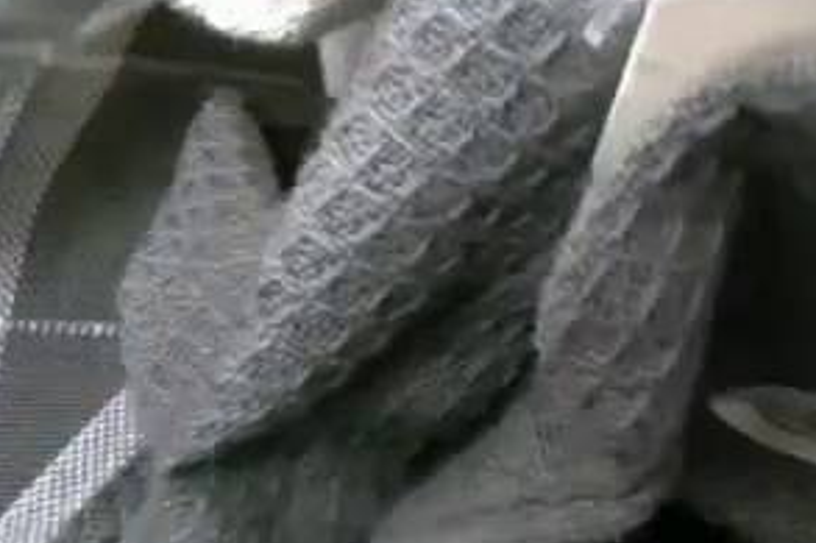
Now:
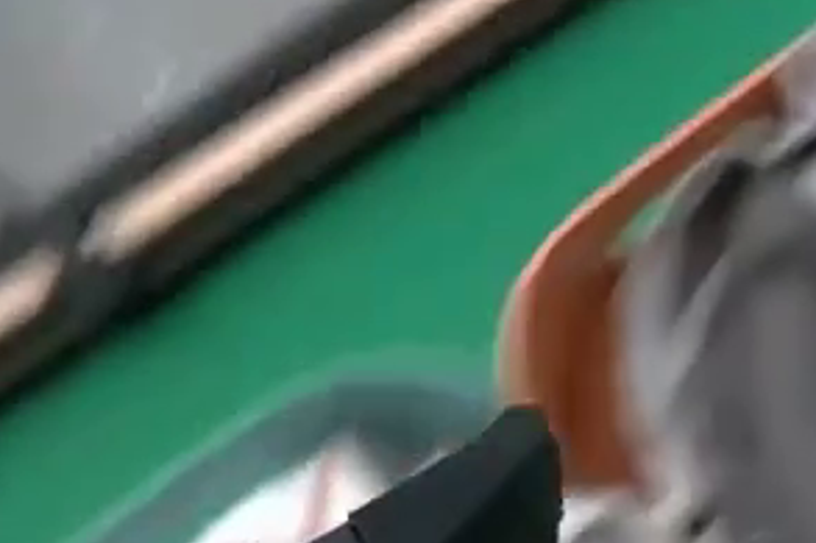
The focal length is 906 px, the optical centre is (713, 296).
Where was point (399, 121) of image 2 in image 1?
out of view
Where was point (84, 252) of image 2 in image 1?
out of view
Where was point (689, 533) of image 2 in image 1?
out of view
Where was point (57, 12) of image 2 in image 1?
out of view
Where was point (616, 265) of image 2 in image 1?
out of view
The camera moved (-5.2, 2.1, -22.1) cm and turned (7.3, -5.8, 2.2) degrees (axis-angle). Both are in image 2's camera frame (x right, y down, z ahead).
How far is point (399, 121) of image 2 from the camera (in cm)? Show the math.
Same point in image 1: out of view, so can't triangulate
Depth ≈ 37.8 cm
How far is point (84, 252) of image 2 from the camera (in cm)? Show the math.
Same point in image 1: out of view, so can't triangulate
Depth ≈ 33.1 cm
